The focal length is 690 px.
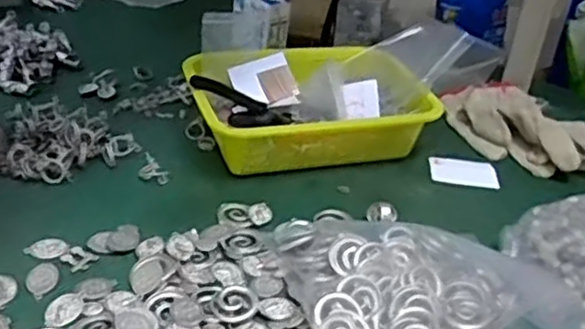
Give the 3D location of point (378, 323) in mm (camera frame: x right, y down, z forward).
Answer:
(65, 121, 524)

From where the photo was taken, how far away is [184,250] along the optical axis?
0.618 meters

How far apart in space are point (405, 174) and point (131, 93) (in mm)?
360

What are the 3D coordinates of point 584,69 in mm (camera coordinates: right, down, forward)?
(769, -251, 1817)

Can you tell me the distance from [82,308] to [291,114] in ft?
1.091

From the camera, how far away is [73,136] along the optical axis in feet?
2.373

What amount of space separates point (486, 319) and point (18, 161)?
1.554ft

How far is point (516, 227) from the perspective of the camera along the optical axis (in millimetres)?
644

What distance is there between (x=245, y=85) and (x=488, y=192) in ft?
1.000

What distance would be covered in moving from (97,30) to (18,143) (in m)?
0.387

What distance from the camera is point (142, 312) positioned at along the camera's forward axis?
54.3 centimetres

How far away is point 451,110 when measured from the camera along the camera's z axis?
35.43 inches

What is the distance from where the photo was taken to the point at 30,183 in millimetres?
694

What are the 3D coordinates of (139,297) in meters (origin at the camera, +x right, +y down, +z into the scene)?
(-0.127, 0.110, 0.565)

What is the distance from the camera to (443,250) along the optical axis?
594mm

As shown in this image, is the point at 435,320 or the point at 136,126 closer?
the point at 435,320

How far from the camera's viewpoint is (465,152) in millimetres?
838

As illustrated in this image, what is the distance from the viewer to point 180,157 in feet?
2.489

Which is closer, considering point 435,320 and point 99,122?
point 435,320

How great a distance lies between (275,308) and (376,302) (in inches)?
3.39
